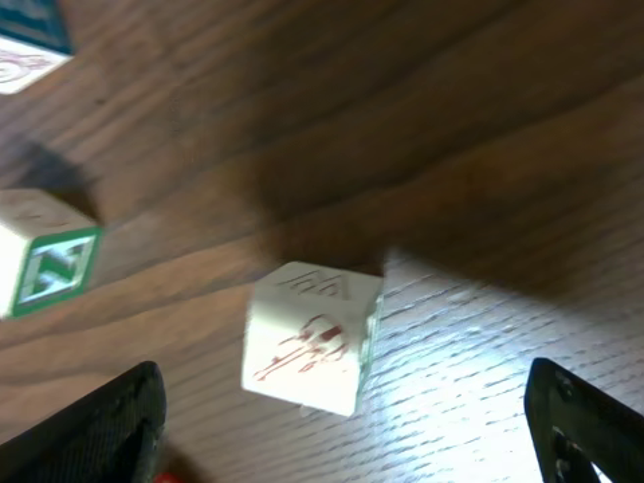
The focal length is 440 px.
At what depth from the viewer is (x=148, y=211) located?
15.3 centimetres

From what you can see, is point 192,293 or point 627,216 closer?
point 627,216

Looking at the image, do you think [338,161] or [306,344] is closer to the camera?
[306,344]

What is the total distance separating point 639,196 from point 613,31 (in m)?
0.042

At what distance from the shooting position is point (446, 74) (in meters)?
0.119

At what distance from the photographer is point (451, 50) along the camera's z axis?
117 mm

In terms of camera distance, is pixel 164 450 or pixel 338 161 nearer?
pixel 338 161

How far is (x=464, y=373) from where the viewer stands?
13.0cm

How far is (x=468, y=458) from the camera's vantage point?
0.441 ft

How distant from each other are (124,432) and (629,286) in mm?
126

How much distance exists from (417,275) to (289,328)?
43mm

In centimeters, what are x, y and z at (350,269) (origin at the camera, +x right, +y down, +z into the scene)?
(0.9, 0.9, 13.6)

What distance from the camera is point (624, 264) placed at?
4.46 inches

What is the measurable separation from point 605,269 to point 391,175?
64 millimetres

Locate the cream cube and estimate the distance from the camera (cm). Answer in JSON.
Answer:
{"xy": [311, 336], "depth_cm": 11.0}

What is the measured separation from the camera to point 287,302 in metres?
0.111

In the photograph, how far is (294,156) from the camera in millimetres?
135

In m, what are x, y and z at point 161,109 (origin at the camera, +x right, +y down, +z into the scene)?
(-0.053, -0.044, 0.145)
